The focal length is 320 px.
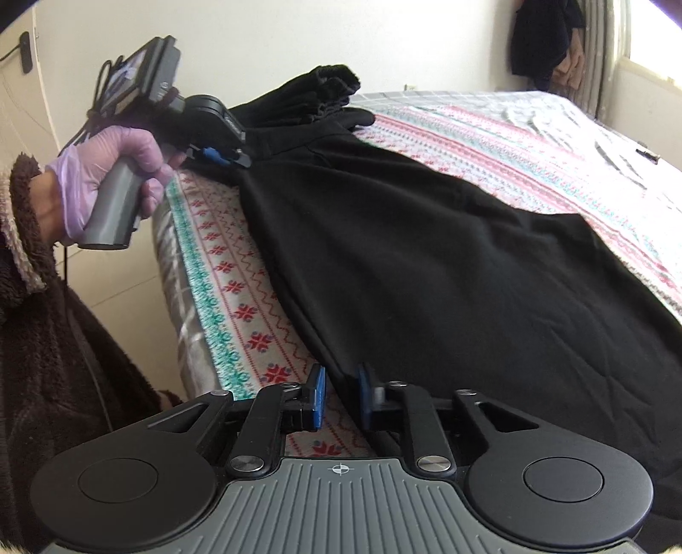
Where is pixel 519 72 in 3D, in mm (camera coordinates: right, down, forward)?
(1267, -1595, 1590)

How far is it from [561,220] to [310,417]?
30.4 cm

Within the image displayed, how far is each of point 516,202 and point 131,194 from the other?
0.38 m

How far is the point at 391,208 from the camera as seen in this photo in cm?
26.3

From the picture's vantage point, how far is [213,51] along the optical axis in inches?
35.92

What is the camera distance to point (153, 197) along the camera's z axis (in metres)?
0.18

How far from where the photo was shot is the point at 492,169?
1.291 ft

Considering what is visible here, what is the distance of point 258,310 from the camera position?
0.21 m

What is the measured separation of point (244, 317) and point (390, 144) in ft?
1.25

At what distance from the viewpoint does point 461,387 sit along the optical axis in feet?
0.46

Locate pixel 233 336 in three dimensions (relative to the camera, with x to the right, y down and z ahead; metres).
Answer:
(-0.068, 0.026, 0.188)

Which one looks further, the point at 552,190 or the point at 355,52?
the point at 355,52

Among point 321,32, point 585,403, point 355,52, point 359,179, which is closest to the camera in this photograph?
point 585,403

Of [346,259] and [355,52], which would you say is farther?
[355,52]

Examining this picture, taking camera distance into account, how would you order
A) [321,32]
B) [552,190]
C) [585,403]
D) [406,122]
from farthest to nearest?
[321,32] > [406,122] > [552,190] > [585,403]

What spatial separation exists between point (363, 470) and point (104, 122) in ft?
0.83

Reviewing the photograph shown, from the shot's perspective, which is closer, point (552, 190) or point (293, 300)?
point (293, 300)

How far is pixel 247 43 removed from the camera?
958mm

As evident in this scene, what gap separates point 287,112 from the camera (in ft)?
1.29

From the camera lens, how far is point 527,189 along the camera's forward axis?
35.1 cm

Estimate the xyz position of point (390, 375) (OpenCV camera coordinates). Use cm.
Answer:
(2.2, 3.8, 14.7)

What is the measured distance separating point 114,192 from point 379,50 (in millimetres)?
1628

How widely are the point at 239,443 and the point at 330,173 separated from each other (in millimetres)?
280
